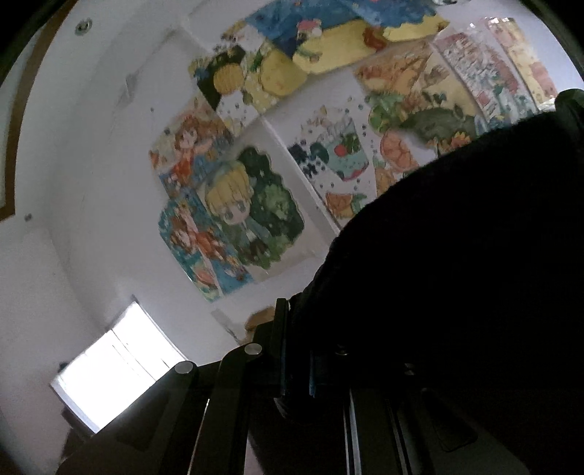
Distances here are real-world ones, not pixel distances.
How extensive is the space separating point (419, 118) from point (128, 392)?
226.9 cm

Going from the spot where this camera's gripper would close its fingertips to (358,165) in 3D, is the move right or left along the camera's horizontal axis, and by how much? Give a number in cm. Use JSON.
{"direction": "right", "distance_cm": 16.2}

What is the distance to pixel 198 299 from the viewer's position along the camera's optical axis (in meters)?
0.795

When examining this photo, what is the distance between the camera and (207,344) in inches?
35.20

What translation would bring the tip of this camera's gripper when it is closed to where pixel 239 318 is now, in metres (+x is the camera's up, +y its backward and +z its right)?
(-0.229, -0.638, -0.192)

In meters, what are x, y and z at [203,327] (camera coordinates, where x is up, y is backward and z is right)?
(-0.348, -0.854, -0.382)

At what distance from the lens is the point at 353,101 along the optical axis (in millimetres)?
454

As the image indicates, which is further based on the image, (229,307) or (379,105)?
(229,307)

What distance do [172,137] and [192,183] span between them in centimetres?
18.2

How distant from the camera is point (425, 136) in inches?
17.16

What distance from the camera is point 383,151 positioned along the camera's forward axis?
478 millimetres

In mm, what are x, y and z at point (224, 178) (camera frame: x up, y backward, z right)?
(194, -598, -195)

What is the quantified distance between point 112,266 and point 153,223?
0.527 m

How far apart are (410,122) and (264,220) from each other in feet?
1.550

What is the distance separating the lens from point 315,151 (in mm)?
519

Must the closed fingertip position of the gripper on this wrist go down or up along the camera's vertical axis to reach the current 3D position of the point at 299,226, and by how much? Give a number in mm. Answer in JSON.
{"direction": "up", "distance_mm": 87}

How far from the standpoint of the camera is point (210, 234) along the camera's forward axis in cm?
67.2

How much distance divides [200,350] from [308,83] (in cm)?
114.3

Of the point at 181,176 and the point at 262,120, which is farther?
the point at 181,176

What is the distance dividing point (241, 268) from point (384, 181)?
0.487m

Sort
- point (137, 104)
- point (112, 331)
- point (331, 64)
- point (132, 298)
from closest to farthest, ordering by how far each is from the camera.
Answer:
point (331, 64) < point (137, 104) < point (132, 298) < point (112, 331)

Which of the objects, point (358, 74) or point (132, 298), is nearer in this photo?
point (358, 74)

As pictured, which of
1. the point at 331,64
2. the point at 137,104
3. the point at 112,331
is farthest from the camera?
the point at 112,331

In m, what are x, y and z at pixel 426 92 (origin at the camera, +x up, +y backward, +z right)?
(0.391, -0.390, 0.341)

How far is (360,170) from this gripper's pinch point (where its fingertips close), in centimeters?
46.6

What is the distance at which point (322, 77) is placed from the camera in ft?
1.454

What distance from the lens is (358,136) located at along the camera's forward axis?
0.481 meters
